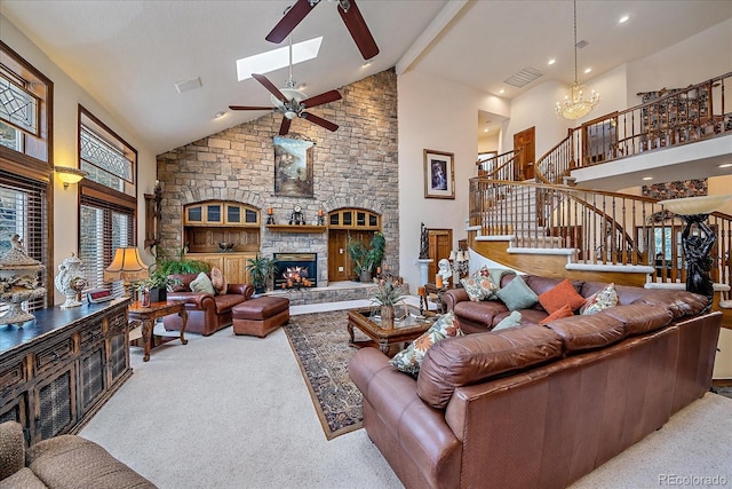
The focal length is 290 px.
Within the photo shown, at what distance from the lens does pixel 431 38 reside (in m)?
6.02

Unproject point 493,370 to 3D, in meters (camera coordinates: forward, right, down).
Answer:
(1.23, 0.53, 0.53)

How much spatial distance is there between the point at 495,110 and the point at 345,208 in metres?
5.66

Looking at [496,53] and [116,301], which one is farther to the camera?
[496,53]

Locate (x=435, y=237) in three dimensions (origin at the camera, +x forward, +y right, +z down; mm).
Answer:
(7730, 1816, -180)

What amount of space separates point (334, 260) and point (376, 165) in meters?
2.62

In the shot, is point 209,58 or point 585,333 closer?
point 585,333

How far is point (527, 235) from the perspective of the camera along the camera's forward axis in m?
5.06

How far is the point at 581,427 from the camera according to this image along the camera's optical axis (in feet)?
4.90

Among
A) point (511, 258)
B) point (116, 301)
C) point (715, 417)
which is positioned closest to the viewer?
point (715, 417)

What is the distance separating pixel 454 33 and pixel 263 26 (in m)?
4.51

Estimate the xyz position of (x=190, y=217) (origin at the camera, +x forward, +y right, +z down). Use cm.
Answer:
(603, -359, -56)

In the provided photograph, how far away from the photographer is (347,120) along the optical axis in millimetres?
7148

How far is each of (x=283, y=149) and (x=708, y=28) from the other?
30.9 ft

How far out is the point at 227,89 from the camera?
448 cm

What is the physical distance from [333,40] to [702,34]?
8.06 m

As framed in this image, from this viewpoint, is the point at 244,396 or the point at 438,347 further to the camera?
the point at 244,396

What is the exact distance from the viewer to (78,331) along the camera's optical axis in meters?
2.12

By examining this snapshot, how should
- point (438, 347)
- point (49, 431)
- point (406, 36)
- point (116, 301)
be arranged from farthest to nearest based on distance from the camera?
point (406, 36)
point (116, 301)
point (49, 431)
point (438, 347)

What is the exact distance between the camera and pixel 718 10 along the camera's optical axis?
5707 mm

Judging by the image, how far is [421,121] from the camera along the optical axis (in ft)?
25.5

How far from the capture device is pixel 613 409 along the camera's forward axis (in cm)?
163

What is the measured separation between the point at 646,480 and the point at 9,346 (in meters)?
3.52
